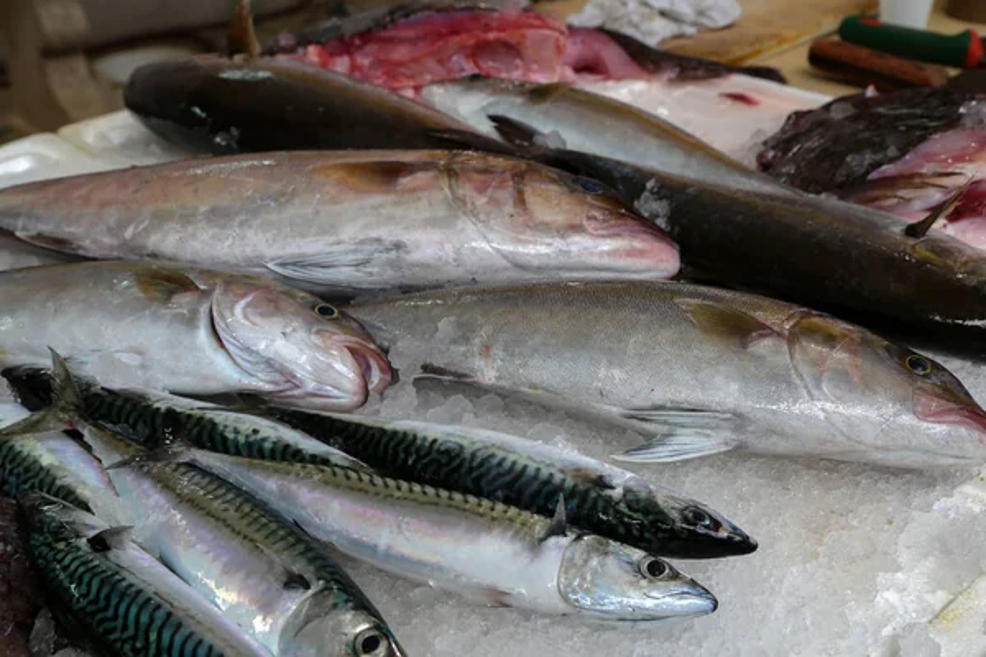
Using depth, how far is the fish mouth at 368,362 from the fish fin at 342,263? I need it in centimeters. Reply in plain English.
Somewhere around 8.9 centimetres.

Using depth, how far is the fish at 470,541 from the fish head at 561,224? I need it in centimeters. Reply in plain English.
Somewhere around 25.0 centimetres.

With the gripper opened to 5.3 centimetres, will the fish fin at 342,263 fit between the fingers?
yes

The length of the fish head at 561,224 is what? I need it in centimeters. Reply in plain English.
Maybe 15.3 centimetres.

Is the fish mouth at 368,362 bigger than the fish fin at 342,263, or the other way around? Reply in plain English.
The fish fin is larger.

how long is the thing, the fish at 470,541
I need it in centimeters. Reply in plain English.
I'd put the fish at 470,541 at 27.8 centimetres.

